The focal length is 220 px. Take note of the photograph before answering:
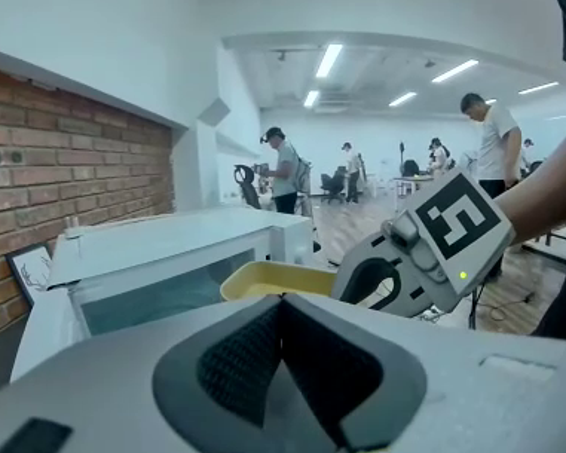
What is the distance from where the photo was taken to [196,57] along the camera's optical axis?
119.6 centimetres

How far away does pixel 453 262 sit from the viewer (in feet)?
0.483

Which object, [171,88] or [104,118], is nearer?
[104,118]

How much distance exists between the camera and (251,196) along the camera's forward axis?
1.736m

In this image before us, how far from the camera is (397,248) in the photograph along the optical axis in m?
0.203

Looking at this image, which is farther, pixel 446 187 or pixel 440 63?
pixel 440 63

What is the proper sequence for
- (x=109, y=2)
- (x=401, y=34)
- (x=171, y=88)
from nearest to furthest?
(x=109, y=2)
(x=171, y=88)
(x=401, y=34)

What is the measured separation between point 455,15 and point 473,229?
8.354 feet

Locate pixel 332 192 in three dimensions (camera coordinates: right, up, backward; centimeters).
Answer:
(112.1, 76.1, -499.5)

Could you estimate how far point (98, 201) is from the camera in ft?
2.471

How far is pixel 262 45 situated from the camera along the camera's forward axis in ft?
4.599

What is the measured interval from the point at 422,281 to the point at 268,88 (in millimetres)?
4995

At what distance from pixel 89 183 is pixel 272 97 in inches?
183.24

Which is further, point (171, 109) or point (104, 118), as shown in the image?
point (171, 109)

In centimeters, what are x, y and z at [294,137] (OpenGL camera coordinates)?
(27.1, 200.2, -475.6)

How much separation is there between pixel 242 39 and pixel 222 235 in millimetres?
1690

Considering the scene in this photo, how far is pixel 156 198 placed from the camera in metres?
1.219

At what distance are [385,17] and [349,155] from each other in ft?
11.753

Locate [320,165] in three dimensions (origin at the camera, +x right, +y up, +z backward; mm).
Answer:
(855, 1374, -4920)

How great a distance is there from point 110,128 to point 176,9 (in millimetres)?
876

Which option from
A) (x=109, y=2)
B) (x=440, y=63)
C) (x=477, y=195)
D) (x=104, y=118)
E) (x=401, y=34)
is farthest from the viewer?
(x=440, y=63)

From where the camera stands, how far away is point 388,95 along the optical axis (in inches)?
159.55

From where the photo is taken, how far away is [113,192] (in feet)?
2.762
